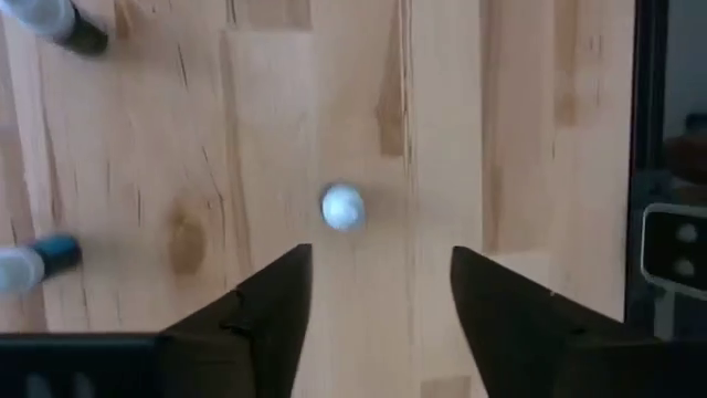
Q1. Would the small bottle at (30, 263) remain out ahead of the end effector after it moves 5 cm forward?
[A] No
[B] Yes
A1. A

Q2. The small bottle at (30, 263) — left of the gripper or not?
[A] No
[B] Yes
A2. B

